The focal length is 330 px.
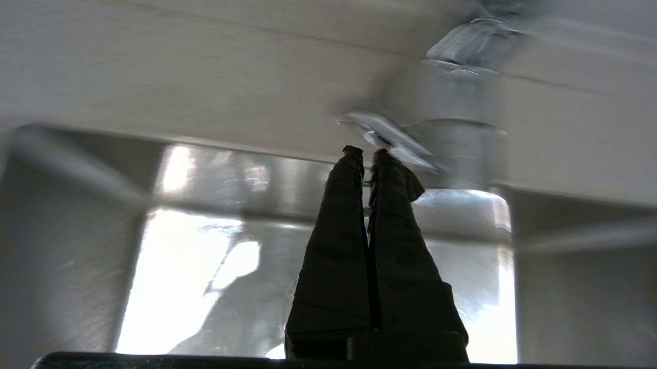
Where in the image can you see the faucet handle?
(390, 138)

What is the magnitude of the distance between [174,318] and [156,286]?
39 mm

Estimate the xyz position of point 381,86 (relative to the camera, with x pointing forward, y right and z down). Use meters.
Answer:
(0.225, 0.033, -0.071)

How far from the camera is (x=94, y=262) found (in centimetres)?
31.7

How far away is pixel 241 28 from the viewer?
21.7 cm

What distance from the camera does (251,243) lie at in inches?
15.37

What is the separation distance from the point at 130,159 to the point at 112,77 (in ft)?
0.196

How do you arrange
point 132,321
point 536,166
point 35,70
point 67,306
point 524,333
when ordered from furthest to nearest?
point 524,333
point 132,321
point 67,306
point 536,166
point 35,70

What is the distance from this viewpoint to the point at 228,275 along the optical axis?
1.246ft

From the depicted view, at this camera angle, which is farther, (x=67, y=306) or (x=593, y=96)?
(x=67, y=306)

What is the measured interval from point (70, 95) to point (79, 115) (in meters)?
0.014

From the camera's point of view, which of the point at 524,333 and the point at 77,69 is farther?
the point at 524,333

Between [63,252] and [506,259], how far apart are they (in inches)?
18.95

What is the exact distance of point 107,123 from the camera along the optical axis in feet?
0.650

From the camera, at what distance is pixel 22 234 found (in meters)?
0.227

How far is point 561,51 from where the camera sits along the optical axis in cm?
22.9

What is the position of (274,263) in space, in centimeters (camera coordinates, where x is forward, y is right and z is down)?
(39.1, -6.7, 8.2)

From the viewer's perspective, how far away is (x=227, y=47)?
0.215 m
